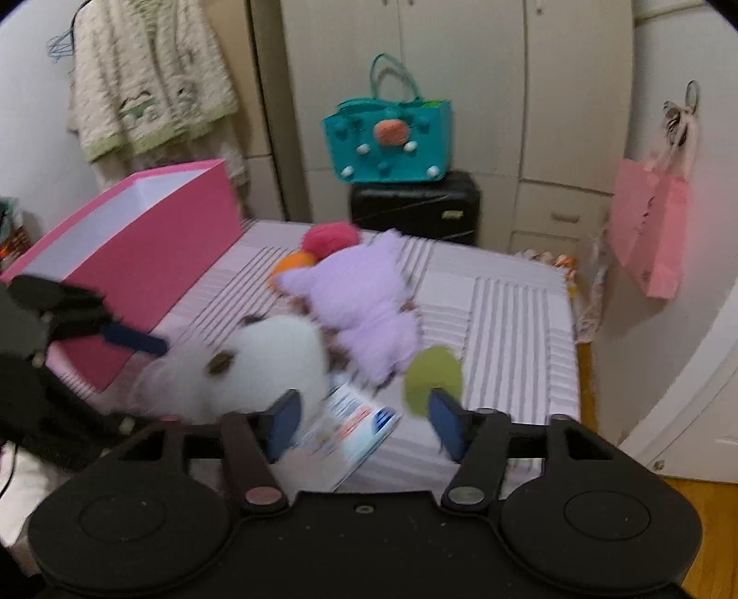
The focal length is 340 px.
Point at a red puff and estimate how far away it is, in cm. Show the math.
Position in the image: (324, 240)
Opposite edges: (302, 249), (355, 227)
Span in the image = sqrt((355 - 302)**2 + (249 - 227)**2) = 57 px
True span ~ 5.5 cm
Distance from the camera = focal length * true span / span in the image = 340 * 5.5 / 57 = 32.8 cm
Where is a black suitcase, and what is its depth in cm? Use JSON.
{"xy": [439, 208], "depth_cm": 83.3}
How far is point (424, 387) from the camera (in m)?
0.208
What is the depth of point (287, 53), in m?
0.794
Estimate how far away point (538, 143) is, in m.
0.824
